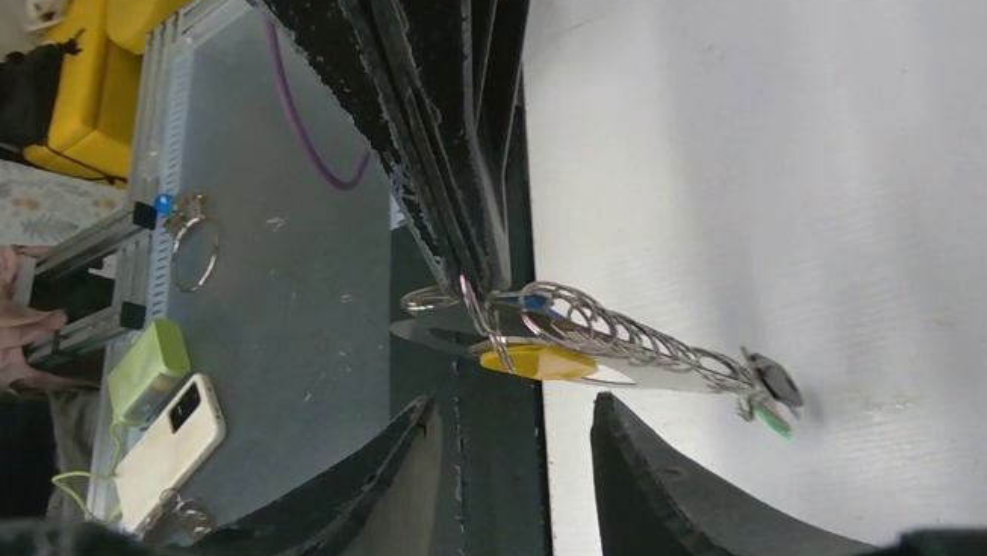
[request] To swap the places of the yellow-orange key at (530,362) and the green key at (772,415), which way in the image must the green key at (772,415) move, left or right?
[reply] Left.
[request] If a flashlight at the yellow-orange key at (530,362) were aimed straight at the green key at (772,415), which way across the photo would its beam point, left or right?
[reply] Right.
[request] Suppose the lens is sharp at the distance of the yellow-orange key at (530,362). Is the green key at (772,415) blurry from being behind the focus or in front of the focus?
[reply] Behind the focus.
